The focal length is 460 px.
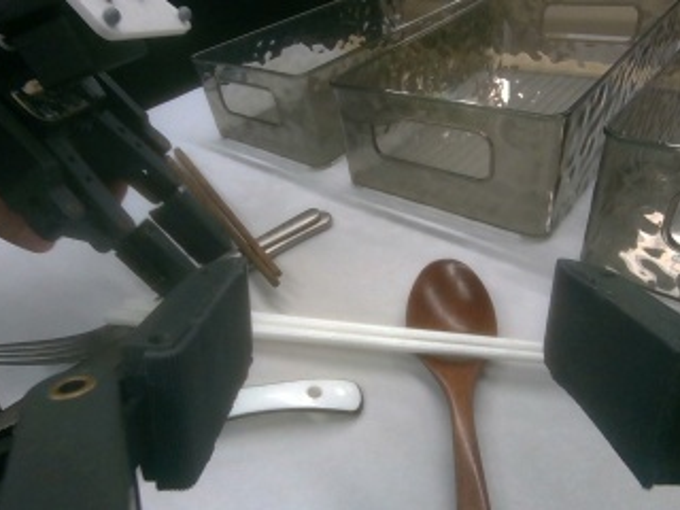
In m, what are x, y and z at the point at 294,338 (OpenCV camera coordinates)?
(-0.023, 0.043, 0.237)

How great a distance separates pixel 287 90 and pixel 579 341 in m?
0.30

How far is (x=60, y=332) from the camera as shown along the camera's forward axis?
27.4cm

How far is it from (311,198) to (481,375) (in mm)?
187

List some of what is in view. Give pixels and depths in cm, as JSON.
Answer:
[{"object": "wooden spoon", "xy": [451, 309], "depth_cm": 21.1}]

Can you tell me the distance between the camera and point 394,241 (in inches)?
11.25

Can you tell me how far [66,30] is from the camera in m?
0.17

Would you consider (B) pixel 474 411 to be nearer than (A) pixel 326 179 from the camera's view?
Yes

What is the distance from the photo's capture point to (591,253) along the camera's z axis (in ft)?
0.75

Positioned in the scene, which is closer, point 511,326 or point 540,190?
point 511,326

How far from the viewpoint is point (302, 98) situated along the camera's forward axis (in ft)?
1.10

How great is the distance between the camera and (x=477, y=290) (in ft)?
0.72

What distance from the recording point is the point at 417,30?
39.3 centimetres

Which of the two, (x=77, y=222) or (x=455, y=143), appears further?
(x=455, y=143)

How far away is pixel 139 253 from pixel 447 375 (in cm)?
14.5

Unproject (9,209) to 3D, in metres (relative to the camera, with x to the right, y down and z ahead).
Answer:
(-0.136, -0.019, 0.194)

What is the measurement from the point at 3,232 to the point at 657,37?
0.39 metres

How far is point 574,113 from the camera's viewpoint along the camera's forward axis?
0.724 feet
